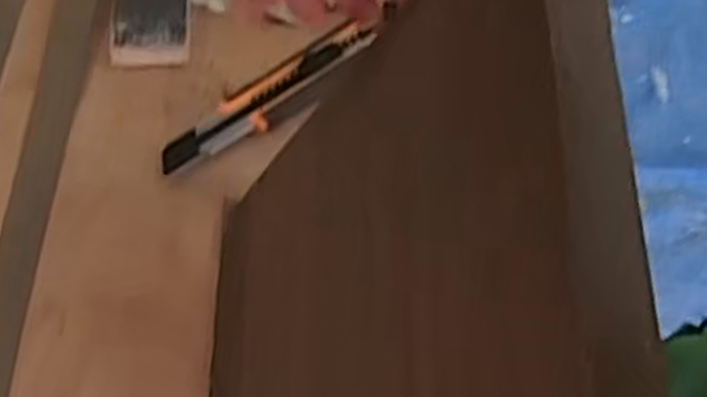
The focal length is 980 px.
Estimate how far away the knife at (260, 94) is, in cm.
70.0
